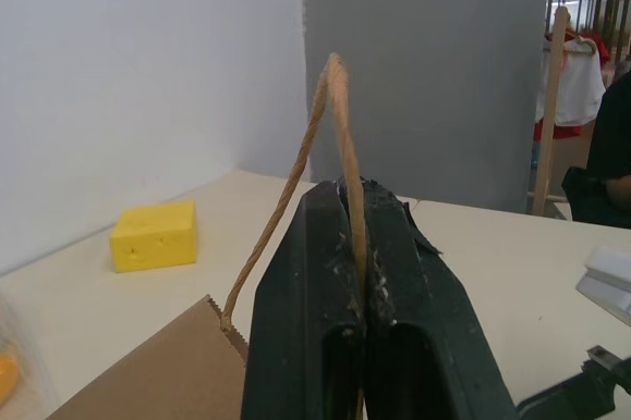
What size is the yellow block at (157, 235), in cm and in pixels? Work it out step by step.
True span ≈ 9.9 cm
Endpoints: (110, 242), (195, 231)
Apparent span = √((195 − 110)² + (242 − 231)²) = 86 px
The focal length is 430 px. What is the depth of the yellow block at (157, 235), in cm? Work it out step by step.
Distance from the camera = focal length × true span ÷ apparent span = 430 × 9.9 ÷ 86 = 49.5 cm
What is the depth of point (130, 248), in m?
0.518
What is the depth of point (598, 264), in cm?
19.9
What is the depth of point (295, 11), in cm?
94.5
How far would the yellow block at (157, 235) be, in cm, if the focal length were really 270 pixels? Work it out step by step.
Distance from the camera = focal length × true span ÷ apparent span = 270 × 9.9 ÷ 86 = 31.1 cm
